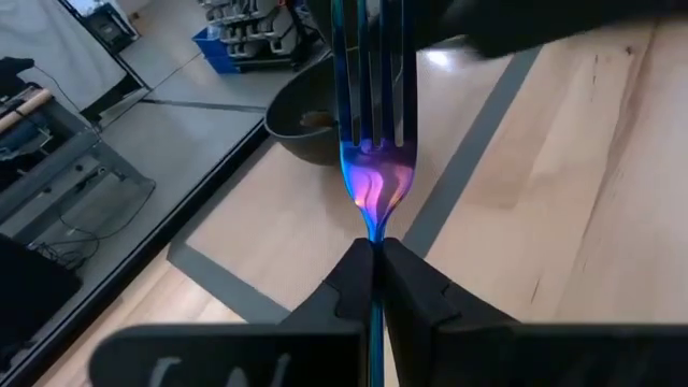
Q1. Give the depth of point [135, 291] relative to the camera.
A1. 0.38 m.

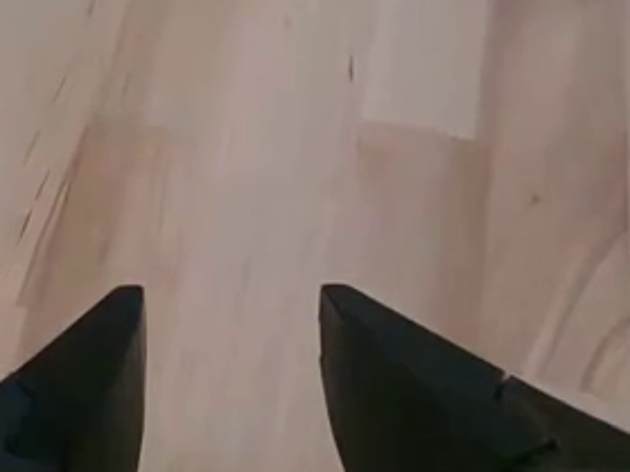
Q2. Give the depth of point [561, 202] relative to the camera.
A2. 0.26 m.

